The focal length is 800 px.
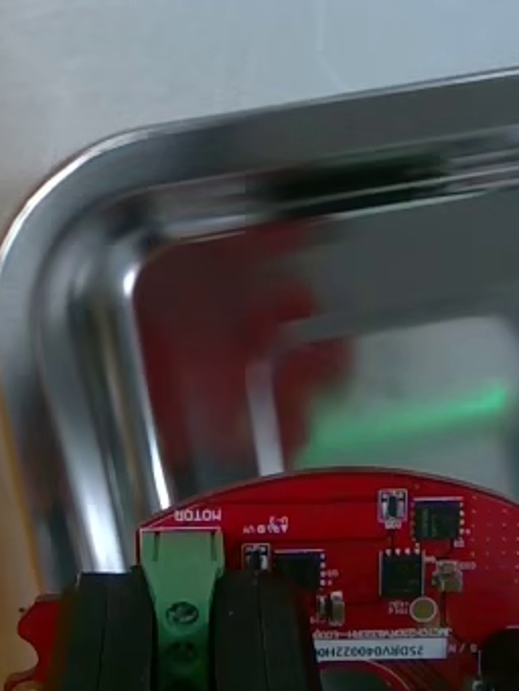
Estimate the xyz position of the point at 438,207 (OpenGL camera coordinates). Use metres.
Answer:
(0.042, 0.033, -0.190)

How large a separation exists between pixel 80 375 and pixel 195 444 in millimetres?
38

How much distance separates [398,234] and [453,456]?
0.060 m

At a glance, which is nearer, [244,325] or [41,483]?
[41,483]

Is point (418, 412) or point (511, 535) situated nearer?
point (511, 535)

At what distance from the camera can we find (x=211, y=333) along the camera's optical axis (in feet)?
0.634

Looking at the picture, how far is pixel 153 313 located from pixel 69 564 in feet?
0.191

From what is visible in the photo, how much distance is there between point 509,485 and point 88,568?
10.7 centimetres

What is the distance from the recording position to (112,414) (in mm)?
190

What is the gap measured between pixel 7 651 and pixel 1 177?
0.408ft

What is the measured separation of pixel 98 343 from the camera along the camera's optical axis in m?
0.184

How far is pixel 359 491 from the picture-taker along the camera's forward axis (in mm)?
128

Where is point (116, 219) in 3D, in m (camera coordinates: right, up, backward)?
(-0.031, 0.027, -0.168)

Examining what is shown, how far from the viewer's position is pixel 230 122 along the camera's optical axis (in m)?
0.148

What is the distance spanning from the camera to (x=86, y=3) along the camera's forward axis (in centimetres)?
16.7

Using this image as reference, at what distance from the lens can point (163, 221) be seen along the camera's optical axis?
17.9 centimetres

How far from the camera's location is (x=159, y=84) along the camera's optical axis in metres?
0.175

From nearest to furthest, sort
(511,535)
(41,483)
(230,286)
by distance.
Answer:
(511,535) → (41,483) → (230,286)

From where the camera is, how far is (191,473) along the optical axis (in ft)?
0.670

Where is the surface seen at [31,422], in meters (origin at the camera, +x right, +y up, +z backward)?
(-0.047, -0.016, -0.165)

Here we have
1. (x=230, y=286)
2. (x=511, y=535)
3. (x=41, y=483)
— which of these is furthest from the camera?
(x=230, y=286)

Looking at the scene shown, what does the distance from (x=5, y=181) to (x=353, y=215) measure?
0.269ft

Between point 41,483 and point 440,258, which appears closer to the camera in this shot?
point 41,483
